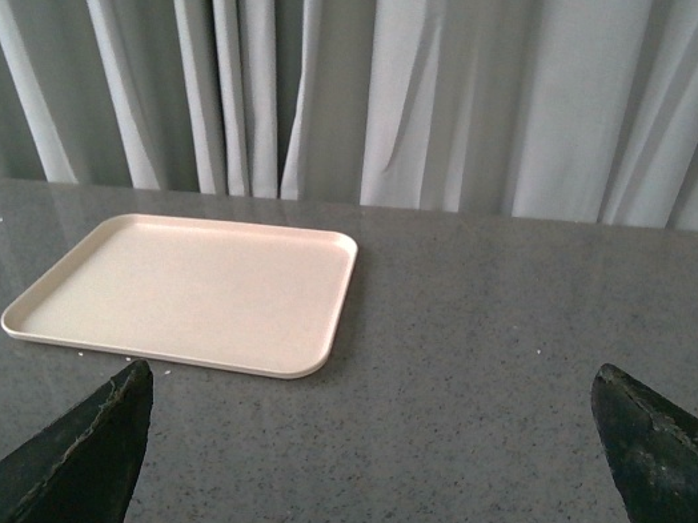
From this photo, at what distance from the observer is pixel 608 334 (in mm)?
483

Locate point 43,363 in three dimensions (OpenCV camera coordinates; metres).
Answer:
(-0.259, 0.087, 0.436)

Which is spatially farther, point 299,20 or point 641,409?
point 299,20

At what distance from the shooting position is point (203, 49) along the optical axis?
0.61 meters

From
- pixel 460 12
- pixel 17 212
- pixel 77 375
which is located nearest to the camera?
pixel 77 375

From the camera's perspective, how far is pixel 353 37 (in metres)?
0.59

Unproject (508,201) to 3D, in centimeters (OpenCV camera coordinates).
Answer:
(20.0, -7.6, 67.5)

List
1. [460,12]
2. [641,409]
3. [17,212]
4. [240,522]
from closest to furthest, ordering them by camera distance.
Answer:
[641,409], [240,522], [460,12], [17,212]

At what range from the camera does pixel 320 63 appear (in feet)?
1.98

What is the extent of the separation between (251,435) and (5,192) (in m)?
0.57

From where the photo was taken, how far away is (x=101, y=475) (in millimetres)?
78

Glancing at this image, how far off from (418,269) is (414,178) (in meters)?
0.14

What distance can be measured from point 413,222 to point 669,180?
0.941 feet

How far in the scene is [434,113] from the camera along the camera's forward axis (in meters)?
0.59

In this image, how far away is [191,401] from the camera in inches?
15.99

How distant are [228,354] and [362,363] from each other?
11.4cm

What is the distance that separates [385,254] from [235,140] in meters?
0.25

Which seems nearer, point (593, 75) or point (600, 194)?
point (593, 75)

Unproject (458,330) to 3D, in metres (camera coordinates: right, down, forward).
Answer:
(0.099, 0.063, 0.484)

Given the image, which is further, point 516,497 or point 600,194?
point 600,194

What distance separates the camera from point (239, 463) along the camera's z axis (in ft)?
1.18

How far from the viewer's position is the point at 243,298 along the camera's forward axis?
0.52 m

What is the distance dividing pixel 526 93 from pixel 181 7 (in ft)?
1.29
